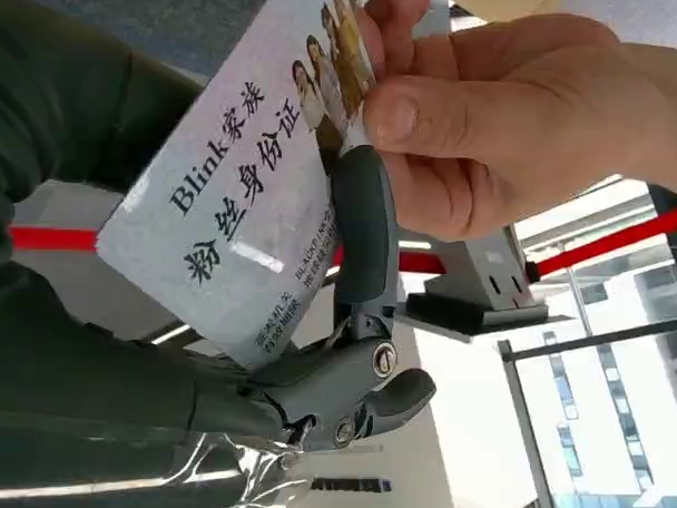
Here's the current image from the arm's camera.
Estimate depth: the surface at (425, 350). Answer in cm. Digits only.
323

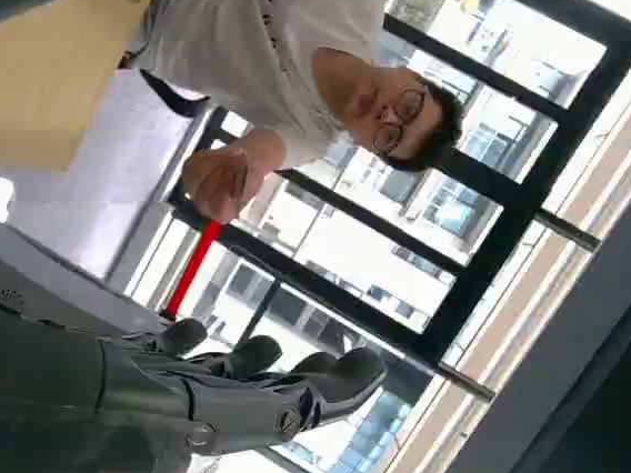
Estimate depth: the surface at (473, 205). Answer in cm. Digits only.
388

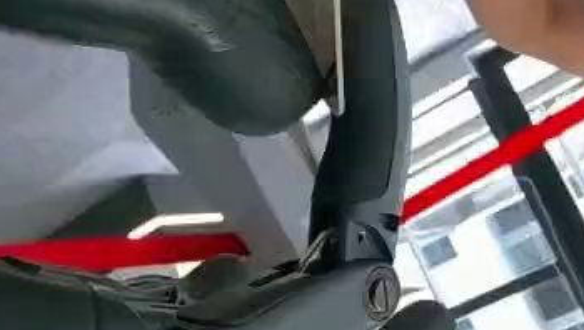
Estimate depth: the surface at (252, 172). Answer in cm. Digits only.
131

